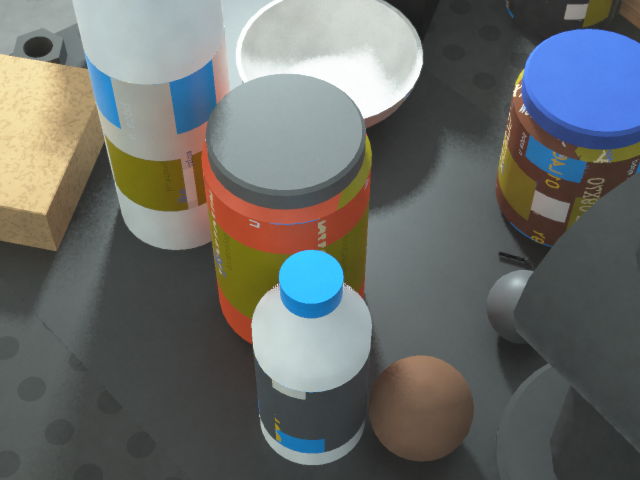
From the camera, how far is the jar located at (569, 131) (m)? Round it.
approx. 0.64 m
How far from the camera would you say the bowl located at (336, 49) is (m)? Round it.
approx. 0.82 m
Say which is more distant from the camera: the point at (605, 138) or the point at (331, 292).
the point at (605, 138)
